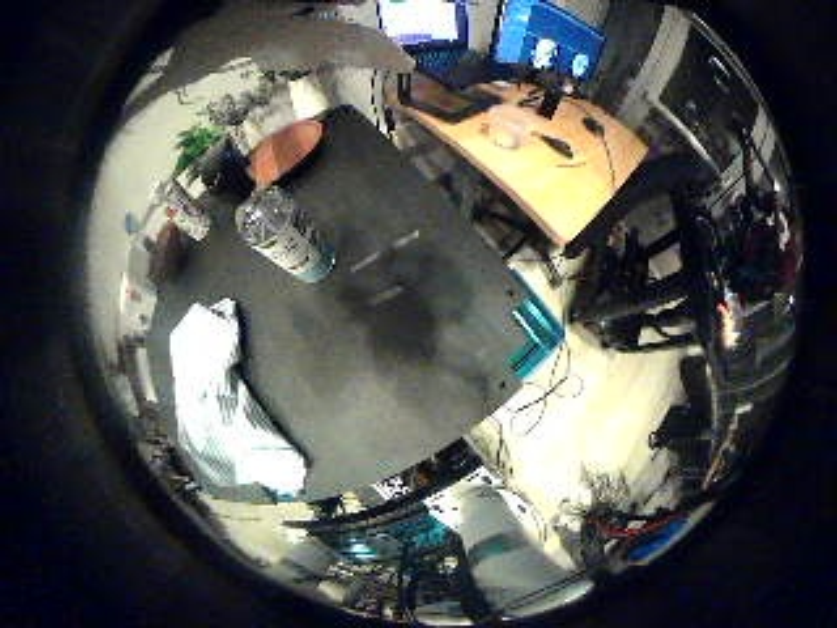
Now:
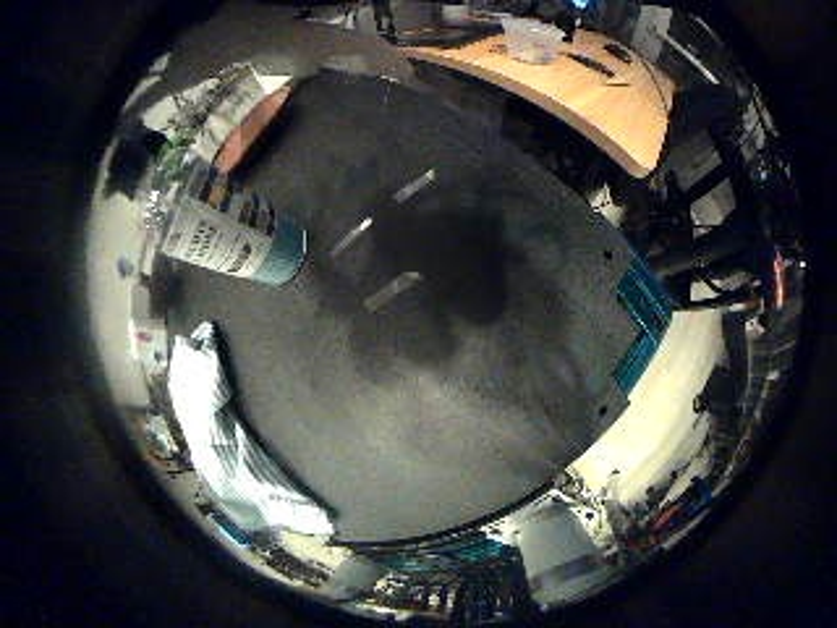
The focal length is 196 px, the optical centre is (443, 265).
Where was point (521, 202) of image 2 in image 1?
[464, 257]
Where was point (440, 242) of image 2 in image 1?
[416, 273]
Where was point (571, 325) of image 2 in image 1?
[481, 327]
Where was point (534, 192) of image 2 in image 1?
[473, 252]
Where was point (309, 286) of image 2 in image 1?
[334, 285]
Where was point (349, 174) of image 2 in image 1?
[367, 220]
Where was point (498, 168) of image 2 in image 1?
[456, 235]
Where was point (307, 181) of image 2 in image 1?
[336, 216]
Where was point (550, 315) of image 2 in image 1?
[470, 319]
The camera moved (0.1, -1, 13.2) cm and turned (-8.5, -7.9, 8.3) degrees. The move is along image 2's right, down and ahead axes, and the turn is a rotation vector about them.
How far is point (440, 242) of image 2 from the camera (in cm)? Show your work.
In image 1: (416, 273)
Lens distortion: small
With the camera's turn undone = (416, 273) rotated by (8.5, 7.9, -8.3) degrees = (442, 246)
Parallax in y = 246 − 242 = 4 px, too small to triangulate
Depth by eye ≈ 15.4 cm
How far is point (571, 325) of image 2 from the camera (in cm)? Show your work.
In image 1: (481, 327)
Lens distortion: too large to triangulate
Depth by eye ≈ 12.8 cm
